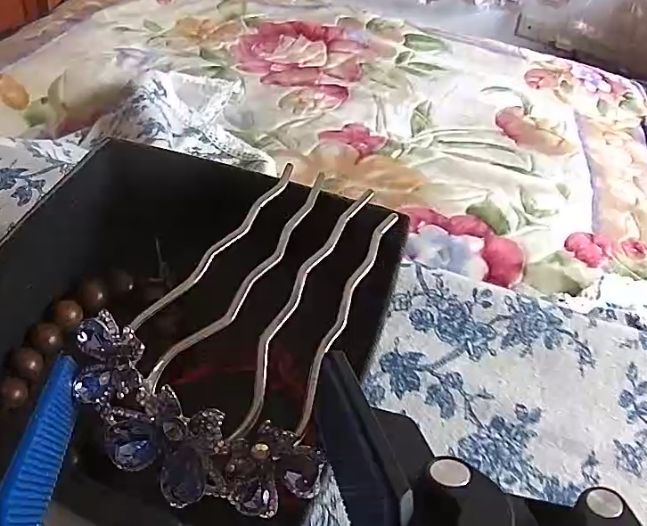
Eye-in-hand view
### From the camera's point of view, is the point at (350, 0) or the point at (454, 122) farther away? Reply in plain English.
The point at (350, 0) lies farther out.

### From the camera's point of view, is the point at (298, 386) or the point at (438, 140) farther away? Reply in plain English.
The point at (438, 140) lies farther out.

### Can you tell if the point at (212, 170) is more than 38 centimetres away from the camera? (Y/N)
N.

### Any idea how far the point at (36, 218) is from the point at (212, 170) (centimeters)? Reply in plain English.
About 6.8 centimetres.

